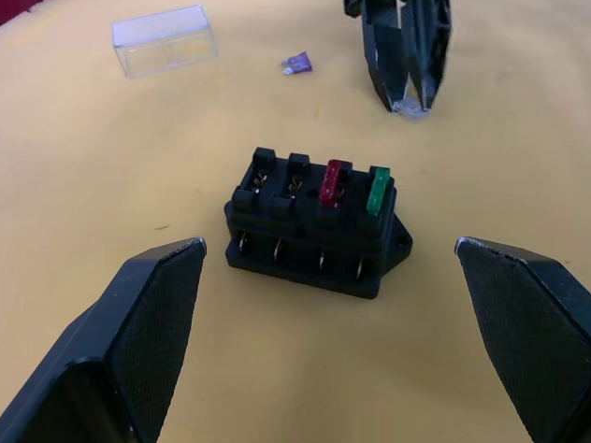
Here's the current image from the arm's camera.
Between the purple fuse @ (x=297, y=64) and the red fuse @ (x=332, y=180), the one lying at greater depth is the purple fuse.
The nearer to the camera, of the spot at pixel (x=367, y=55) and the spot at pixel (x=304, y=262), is the spot at pixel (x=304, y=262).
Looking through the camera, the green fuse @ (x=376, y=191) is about 0.13 meters away.
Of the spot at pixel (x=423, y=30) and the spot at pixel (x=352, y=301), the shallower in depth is the spot at pixel (x=352, y=301).
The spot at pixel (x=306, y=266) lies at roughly 0.15 meters from the camera.
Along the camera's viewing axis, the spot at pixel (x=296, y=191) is 0.15 meters out.
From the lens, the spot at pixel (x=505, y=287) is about 0.08 meters away.
